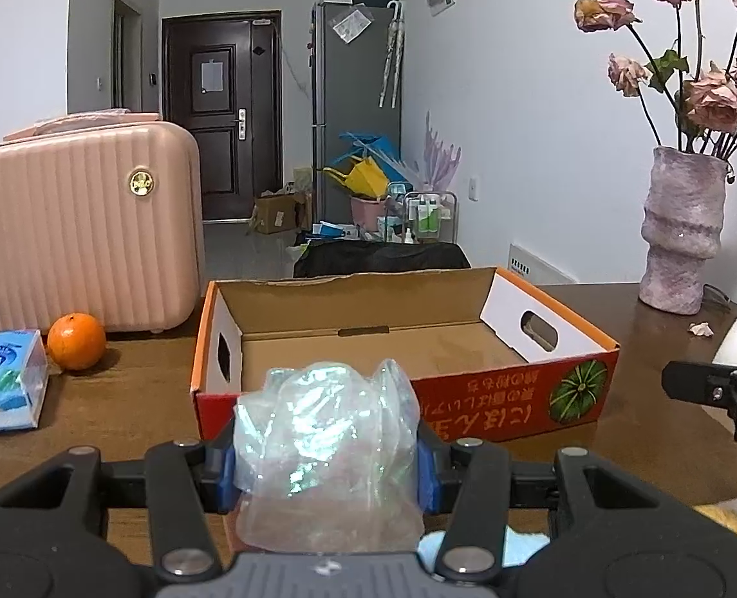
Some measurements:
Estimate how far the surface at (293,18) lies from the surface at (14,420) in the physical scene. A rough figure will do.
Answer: around 4.7 m
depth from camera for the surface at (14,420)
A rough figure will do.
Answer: around 0.3 m
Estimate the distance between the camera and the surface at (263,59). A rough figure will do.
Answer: around 4.2 m
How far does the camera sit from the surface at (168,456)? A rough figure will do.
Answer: around 0.1 m
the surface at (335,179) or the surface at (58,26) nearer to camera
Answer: the surface at (58,26)
